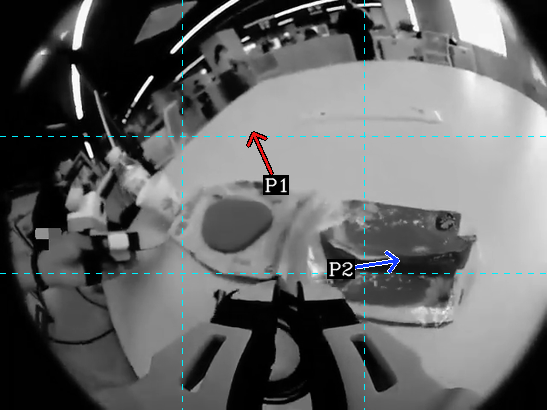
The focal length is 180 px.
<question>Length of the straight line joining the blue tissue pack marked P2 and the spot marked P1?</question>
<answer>36.9 cm</answer>
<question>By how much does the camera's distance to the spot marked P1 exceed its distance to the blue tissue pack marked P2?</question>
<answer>27.8 cm</answer>
